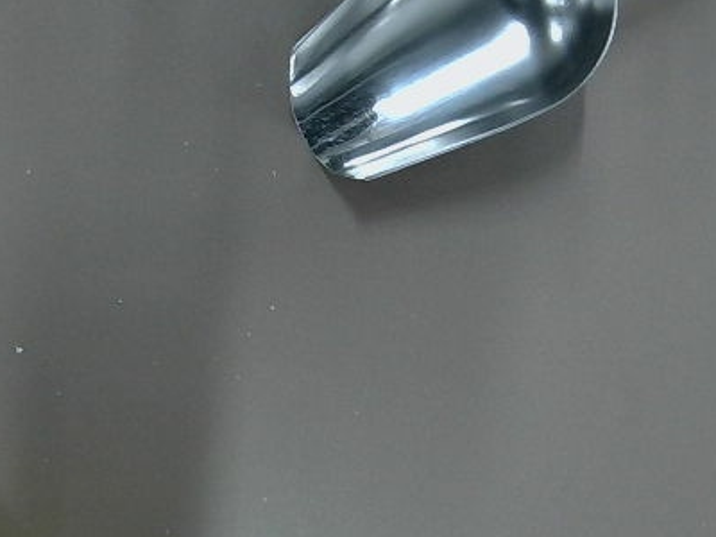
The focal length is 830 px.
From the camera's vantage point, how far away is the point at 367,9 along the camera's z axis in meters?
0.364

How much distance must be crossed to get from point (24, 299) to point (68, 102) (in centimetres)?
9.4

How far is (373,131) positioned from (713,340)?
18.1 cm

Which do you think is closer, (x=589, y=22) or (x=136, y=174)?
(x=589, y=22)

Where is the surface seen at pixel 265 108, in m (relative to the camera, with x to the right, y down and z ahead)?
(-0.043, -0.075, 0.384)

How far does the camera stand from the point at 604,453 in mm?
376

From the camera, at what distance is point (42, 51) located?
0.383 metres

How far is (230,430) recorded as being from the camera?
372 mm

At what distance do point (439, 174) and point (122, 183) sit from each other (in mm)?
147

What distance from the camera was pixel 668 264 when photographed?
1.257ft

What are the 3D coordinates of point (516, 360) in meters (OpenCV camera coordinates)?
(0.072, 0.042, 0.378)

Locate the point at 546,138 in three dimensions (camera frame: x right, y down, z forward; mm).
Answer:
(87, -60, 386)

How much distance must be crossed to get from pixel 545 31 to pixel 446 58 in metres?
0.044

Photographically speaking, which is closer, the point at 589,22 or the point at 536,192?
the point at 589,22

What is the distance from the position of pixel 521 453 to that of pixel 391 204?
12.7 centimetres

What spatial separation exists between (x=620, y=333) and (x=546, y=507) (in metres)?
0.085

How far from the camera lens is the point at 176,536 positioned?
1.209ft

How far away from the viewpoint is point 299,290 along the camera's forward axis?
378 mm

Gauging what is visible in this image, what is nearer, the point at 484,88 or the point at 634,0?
the point at 484,88

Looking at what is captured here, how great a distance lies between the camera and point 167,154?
0.381 metres

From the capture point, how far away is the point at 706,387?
1.245 feet
